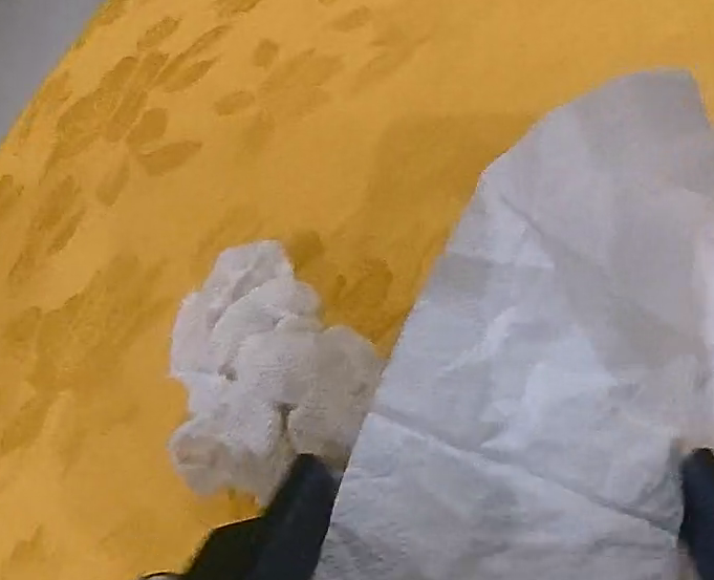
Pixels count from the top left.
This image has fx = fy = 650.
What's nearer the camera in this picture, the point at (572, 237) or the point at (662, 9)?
point at (572, 237)

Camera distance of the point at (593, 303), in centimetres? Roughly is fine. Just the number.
10

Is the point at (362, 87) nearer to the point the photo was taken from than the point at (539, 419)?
nope

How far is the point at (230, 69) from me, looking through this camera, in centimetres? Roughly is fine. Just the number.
29

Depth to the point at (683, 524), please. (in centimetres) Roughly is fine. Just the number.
9

